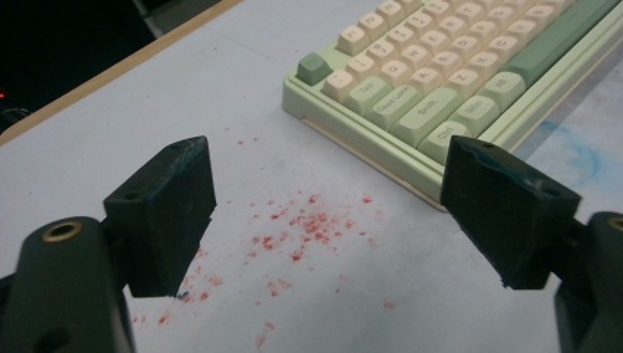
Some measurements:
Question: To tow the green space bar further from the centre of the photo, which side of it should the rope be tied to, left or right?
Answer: right

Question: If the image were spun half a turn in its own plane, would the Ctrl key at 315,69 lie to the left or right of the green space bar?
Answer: right

